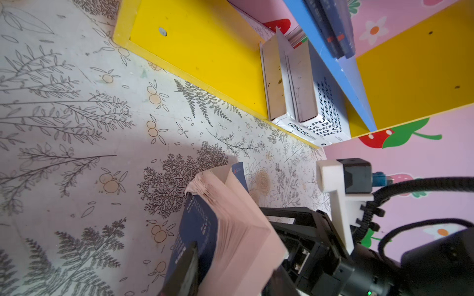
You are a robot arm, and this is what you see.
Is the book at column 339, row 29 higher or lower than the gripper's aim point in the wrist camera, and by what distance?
up 11.7 centimetres
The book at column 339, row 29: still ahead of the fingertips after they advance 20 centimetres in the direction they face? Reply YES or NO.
NO
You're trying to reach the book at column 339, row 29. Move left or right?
right
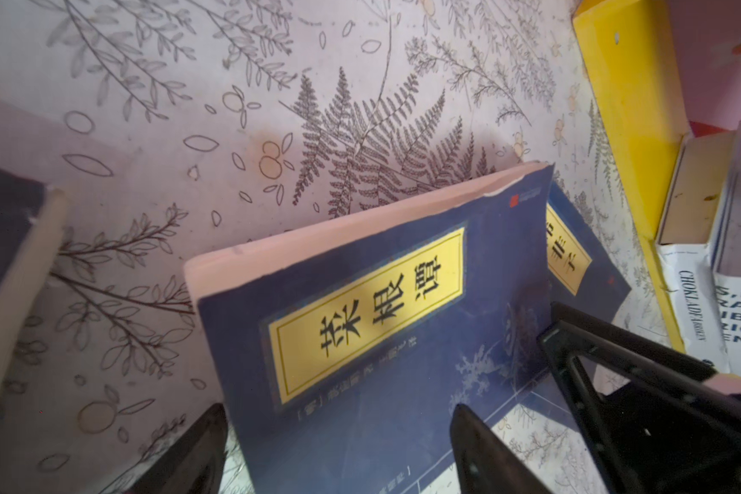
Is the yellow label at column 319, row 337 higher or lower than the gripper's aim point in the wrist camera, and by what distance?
up 2.8 centimetres
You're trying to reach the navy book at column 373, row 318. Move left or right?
right
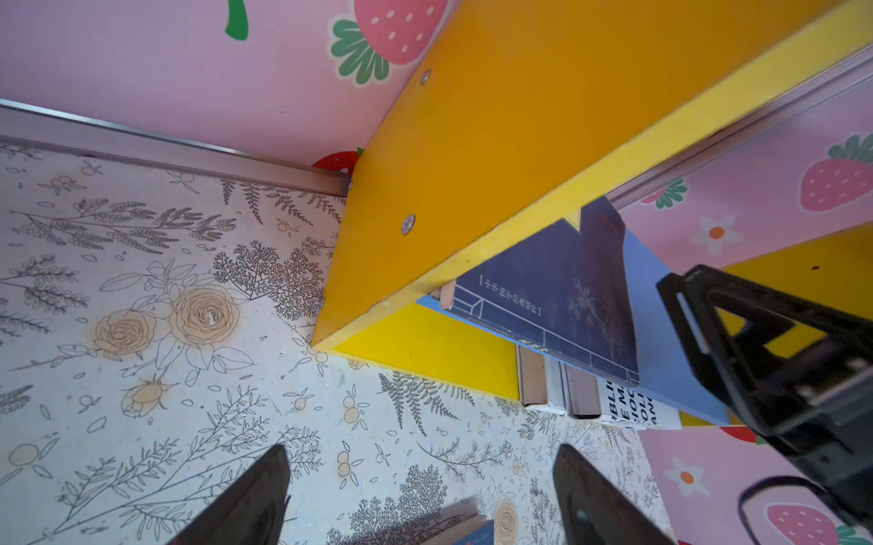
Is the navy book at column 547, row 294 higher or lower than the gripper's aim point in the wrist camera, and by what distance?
up 0.6 centimetres
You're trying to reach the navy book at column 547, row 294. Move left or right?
right
